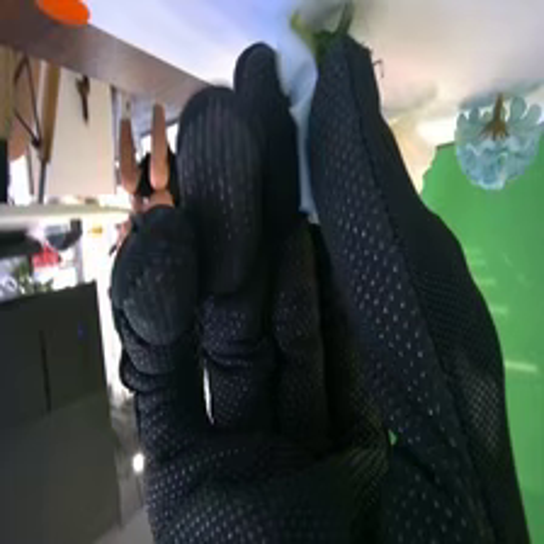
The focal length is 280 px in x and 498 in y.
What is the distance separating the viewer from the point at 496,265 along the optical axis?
37.93 inches

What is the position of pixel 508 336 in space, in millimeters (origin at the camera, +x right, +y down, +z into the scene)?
(825, 131, 957)

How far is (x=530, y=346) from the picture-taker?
36.70 inches

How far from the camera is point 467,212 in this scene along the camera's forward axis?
0.996 m

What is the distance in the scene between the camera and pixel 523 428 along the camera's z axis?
3.124 ft

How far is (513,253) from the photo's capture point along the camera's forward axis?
0.941 metres

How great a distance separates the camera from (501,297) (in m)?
0.961

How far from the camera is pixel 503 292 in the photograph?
958 millimetres

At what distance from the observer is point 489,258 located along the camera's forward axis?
97.3 cm

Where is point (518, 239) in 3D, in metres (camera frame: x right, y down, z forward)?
(0.838, -0.060, 0.934)

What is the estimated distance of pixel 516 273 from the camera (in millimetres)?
940
